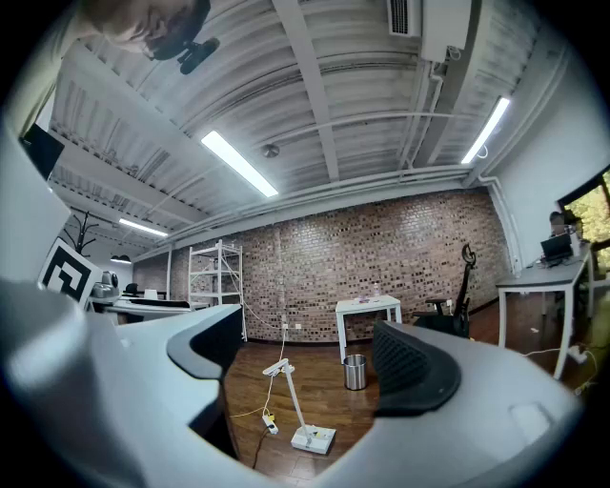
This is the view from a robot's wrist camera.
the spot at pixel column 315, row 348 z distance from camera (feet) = 6.7
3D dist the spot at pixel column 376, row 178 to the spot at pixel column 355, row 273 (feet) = 5.3
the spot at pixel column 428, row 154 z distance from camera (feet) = 5.7
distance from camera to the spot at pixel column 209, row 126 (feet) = 4.3
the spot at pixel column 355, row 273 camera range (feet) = 7.4
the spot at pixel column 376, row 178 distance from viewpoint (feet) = 7.1
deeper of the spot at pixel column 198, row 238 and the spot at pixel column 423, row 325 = spot at pixel column 198, row 238
